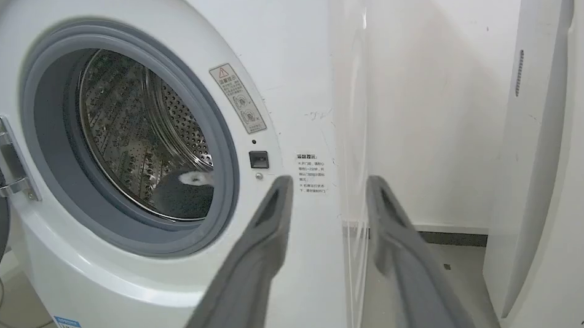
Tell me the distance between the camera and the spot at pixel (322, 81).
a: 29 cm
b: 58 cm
a
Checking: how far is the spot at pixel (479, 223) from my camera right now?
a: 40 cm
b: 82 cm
b
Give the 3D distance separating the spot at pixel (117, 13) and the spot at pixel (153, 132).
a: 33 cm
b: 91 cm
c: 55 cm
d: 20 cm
a
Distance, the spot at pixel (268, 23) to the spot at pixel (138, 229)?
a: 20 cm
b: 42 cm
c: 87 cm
b
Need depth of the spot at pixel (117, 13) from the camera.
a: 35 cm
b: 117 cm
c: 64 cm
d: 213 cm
a
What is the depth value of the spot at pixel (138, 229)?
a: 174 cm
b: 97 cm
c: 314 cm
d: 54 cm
d
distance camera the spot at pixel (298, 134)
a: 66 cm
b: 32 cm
b
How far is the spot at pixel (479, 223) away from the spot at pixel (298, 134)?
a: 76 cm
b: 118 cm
a
